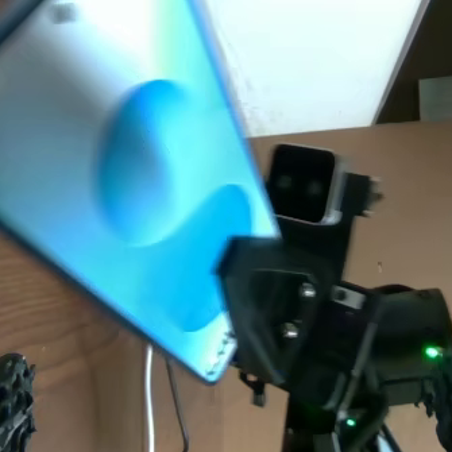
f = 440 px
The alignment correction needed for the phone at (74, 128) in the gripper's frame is 3.1 cm left and 5.1 cm up.
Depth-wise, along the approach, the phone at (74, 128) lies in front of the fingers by 1.7 cm.
